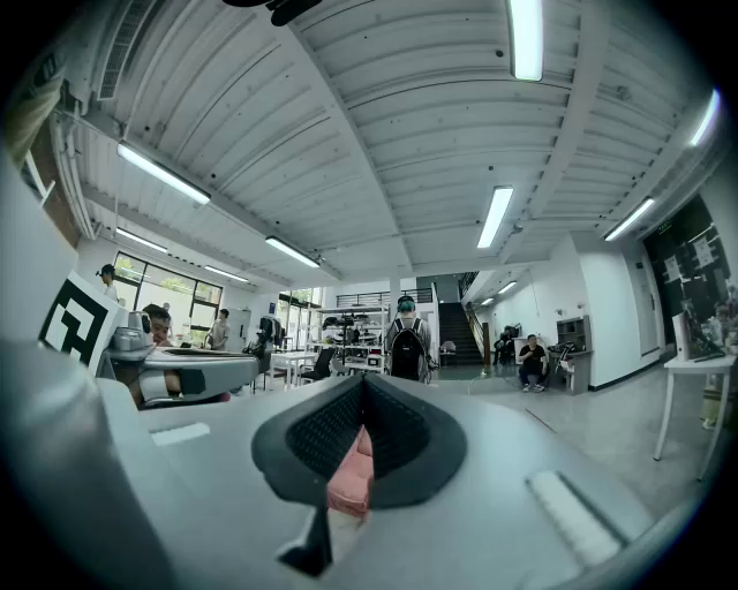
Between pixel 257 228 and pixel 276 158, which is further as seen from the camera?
pixel 257 228

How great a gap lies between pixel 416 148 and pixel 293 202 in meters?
1.59

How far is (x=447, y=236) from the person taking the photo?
275.6 cm

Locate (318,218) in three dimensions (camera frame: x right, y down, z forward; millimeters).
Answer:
(-682, -1040, 2384)

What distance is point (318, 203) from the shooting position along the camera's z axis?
2087 millimetres

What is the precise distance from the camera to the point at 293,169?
61.58 inches

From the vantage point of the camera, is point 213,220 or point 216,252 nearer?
point 213,220

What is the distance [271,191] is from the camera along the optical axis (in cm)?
183.0

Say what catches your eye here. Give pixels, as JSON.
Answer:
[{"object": "pink chair", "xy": [349, 475]}]

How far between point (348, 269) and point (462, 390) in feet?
12.02

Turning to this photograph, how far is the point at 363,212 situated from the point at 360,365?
2775 millimetres

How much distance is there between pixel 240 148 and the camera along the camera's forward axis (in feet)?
3.92

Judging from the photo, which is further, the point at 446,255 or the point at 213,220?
the point at 446,255

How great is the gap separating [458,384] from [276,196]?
441.2 cm

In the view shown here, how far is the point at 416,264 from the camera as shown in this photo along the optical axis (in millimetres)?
3861

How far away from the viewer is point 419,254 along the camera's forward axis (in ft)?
11.13

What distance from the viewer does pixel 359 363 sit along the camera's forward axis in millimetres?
3490

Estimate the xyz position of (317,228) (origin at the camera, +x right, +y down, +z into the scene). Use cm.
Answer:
(-76.4, -97.3, 263.4)
